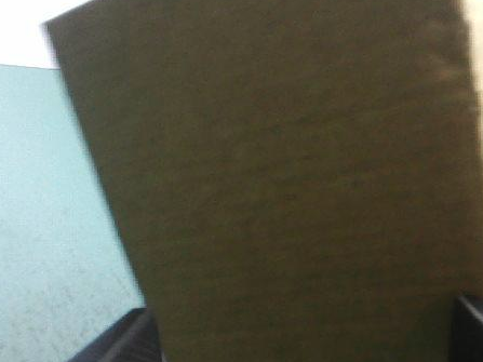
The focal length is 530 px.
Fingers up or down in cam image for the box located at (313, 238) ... Up.
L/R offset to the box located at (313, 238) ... Right: 0.2 centimeters.
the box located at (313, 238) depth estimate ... 12.1 centimeters.
